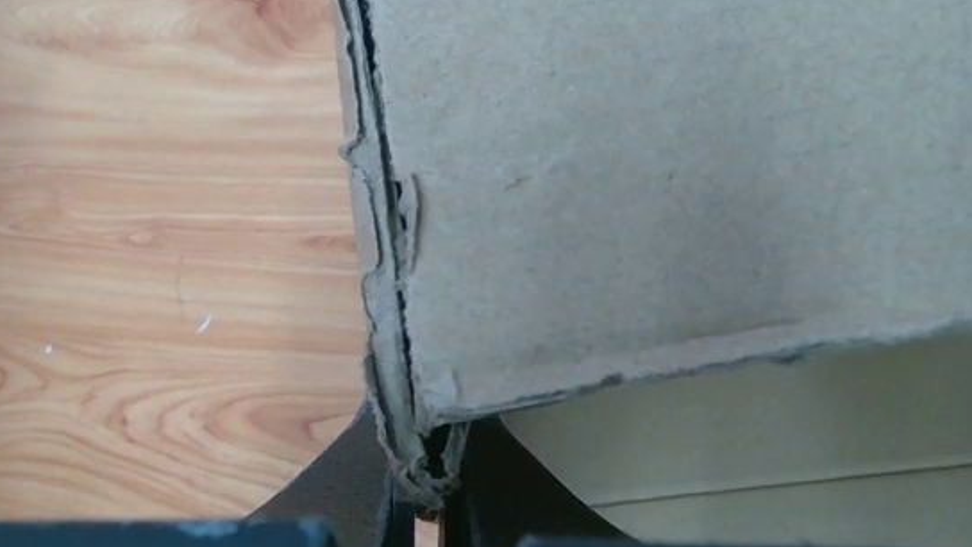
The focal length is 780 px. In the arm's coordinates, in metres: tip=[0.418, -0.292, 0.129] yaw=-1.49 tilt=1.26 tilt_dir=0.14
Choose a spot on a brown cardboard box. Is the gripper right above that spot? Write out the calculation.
Brown cardboard box: at (762, 86)
Spot straight below the gripper: (489, 458)
Error right in the picture ≈ 0.046 m
Error up in the picture ≈ 0.009 m
Picture right, in the arm's axes = (cos(yaw), sin(yaw)) = (cos(-1.49), sin(-1.49)) = (0.081, -0.997)
Picture up, in the arm's axes = (-sin(yaw), cos(yaw)) = (0.997, 0.081)
Move = error right · picture right + error up · picture up = 0.046 · (0.081, -0.997) + 0.009 · (0.997, 0.081) = (0.013, -0.045) m
Goal = tip + move = (0.418, -0.292) + (0.013, -0.045) = (0.431, -0.337) m
Length of the move = √(0.013² + (-0.045)²) = 0.047 m
Lined up (within 0.02 m)? 0.047 ≥ 0.02, so no
